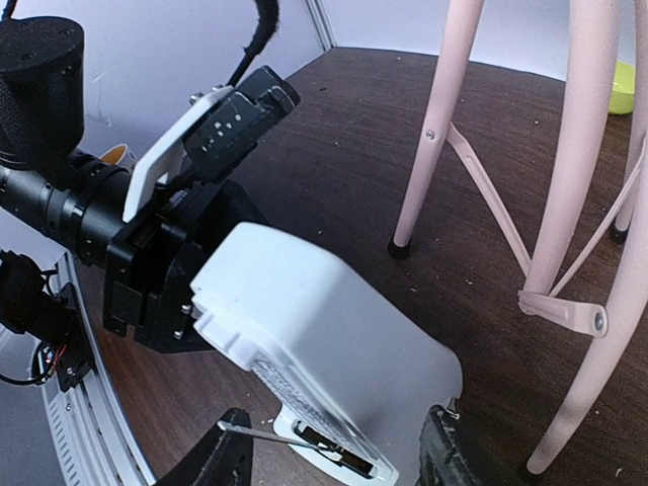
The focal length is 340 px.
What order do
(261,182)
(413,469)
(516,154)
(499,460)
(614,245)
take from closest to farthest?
1. (413,469)
2. (499,460)
3. (614,245)
4. (516,154)
5. (261,182)

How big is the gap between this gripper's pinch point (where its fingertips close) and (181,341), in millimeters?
102

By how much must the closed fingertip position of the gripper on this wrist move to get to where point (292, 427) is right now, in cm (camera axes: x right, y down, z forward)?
(-2.3, 5.5, 8.8)

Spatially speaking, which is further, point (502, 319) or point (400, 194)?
point (400, 194)

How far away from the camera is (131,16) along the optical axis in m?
0.44

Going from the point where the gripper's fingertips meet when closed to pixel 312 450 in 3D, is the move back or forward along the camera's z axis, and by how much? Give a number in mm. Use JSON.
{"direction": "forward", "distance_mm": 75}

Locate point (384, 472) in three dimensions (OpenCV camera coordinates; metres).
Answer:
(0.028, 0.118, 0.146)

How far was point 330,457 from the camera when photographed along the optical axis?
161mm

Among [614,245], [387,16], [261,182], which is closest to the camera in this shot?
[614,245]

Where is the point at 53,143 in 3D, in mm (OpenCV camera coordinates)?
(-129, -46, 120)

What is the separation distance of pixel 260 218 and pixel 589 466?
282mm

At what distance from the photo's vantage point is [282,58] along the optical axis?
0.69 metres

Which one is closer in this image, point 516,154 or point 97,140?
point 516,154

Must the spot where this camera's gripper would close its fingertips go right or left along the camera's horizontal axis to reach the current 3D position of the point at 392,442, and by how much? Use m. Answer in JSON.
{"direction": "right", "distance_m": 0.024}

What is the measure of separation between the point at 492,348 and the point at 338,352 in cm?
19.9

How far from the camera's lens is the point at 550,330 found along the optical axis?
222 mm

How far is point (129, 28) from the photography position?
0.45m

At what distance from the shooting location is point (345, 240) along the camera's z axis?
34.1cm

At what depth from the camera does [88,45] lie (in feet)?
1.36

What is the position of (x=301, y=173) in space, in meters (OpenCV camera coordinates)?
(-0.035, -0.085, 0.430)

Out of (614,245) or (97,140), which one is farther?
(97,140)

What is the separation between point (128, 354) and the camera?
332 mm

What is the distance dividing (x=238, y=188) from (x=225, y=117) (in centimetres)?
8.3

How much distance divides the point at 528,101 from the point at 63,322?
0.70m

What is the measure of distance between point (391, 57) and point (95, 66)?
1.765ft

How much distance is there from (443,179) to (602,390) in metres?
0.26

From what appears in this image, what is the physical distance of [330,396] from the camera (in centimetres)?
8.4
